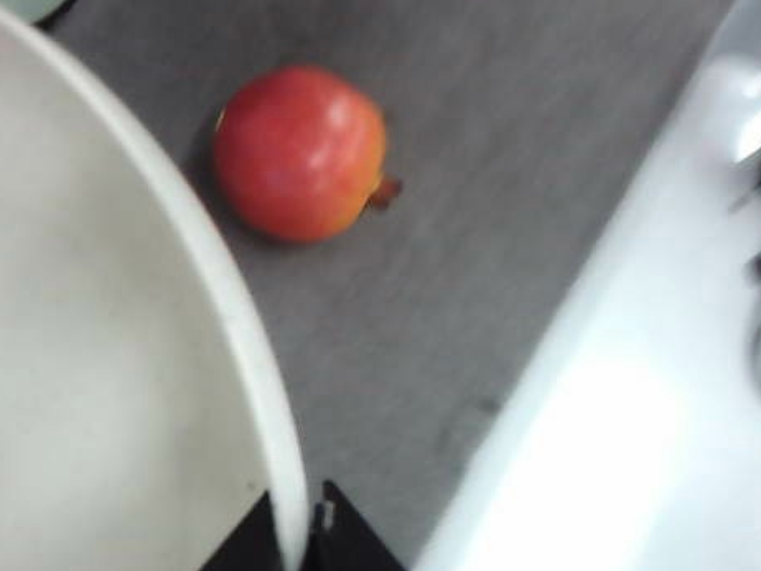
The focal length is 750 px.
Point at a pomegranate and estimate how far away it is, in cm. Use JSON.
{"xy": [300, 139], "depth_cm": 32.1}
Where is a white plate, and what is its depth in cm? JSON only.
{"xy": [22, 403], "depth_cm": 16.2}
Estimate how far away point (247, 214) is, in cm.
35.0
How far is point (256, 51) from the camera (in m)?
0.41
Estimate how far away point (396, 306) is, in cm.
37.8
